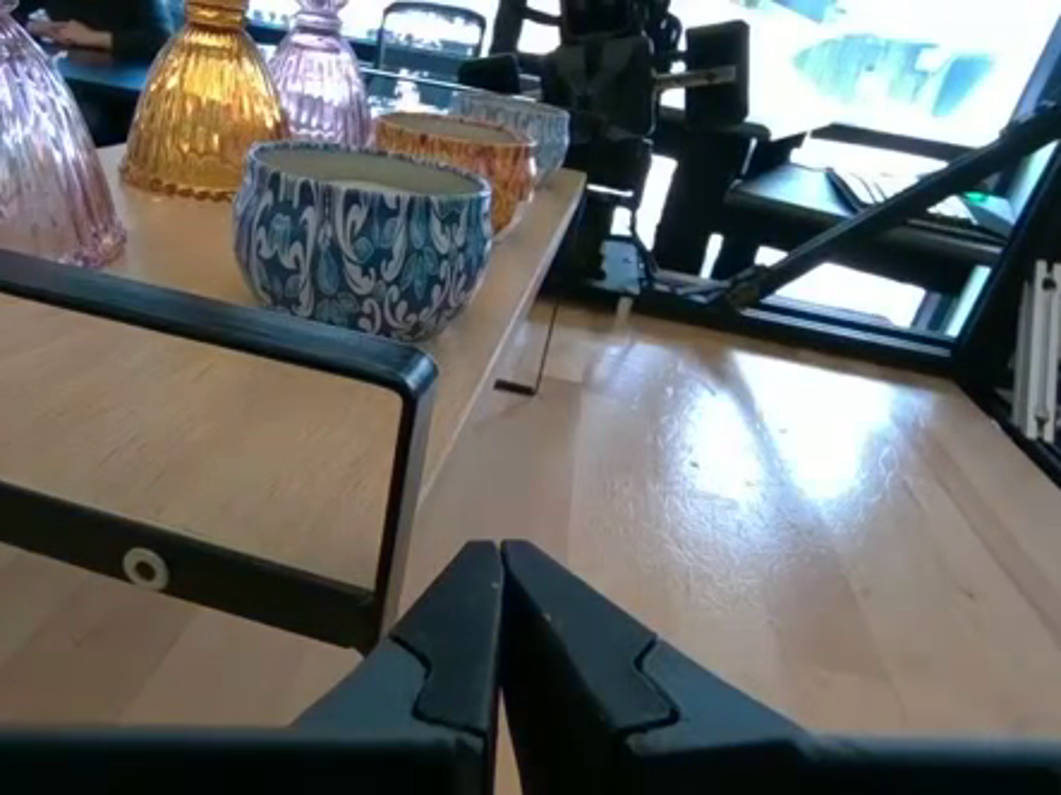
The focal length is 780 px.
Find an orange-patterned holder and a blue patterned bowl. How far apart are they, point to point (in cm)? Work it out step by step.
Orange-patterned holder: pixel (458, 142), depth ~ 25.4 cm
Blue patterned bowl: pixel (358, 219), depth ~ 15.8 cm
Gap in the image plane ~ 5.8 cm
Depth gap = 25.4 - 15.8 = 9.6 cm
Straight-line distance = sqrt(gap in the image plane**2 + depth gap**2) = sqrt(5.8**2 + 9.6**2) = 11.2 cm
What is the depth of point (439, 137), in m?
0.253
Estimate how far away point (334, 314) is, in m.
0.165
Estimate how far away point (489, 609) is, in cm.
8.1
